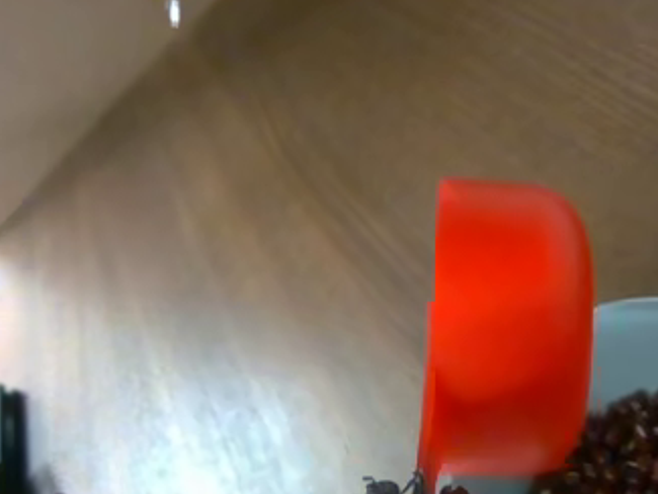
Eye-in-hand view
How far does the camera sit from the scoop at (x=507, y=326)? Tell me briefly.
3.8in, roughly.

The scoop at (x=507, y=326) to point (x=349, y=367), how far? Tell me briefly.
The distance is about 11.5in.

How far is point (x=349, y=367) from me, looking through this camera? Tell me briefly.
15.1in.

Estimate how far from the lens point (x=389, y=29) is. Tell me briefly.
It's 22.0in away.

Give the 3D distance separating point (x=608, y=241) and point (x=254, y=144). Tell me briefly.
It comes to 14.3in.

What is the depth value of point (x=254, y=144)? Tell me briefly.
23.7in or so.

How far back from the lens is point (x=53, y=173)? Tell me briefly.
35.5in or so.

